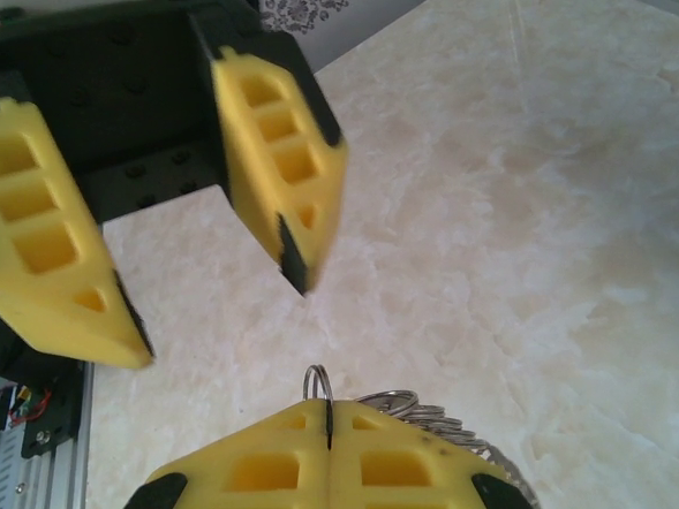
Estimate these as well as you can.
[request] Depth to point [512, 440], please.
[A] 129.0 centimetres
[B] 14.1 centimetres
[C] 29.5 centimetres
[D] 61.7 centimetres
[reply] [C]
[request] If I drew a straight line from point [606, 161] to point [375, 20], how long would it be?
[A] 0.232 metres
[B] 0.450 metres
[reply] [B]
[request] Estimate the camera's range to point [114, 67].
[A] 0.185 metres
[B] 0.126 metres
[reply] [B]
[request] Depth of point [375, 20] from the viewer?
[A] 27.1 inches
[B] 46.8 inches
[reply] [A]
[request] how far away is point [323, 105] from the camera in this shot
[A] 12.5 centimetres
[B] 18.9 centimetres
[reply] [A]
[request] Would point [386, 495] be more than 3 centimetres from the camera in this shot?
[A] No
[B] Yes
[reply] [B]
